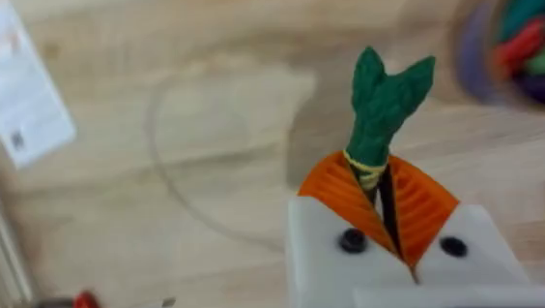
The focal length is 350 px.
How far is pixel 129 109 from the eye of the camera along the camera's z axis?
1.417 ft

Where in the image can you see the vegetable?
(387, 95)

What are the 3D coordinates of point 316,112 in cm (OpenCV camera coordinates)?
(5.1, -4.8, 41.1)

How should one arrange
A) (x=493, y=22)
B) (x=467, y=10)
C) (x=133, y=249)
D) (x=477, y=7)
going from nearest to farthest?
(x=493, y=22)
(x=477, y=7)
(x=467, y=10)
(x=133, y=249)

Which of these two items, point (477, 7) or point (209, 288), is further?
point (209, 288)

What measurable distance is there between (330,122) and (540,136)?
0.764 feet

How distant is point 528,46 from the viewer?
12.64 inches

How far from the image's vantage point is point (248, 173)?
0.42 m

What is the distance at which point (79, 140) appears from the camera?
0.44m

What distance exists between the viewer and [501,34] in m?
0.31

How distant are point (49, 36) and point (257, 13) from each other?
0.26 meters

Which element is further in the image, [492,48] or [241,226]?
[241,226]

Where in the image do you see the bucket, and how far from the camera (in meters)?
(531, 40), 0.318 meters

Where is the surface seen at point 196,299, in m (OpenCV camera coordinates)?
(-0.093, 0.179, 0.429)

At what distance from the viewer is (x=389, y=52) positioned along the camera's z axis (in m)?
0.40

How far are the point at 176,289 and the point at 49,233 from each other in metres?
0.18

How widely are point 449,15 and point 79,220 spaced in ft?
1.64

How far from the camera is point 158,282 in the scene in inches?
17.06

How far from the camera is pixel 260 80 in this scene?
1.363 feet
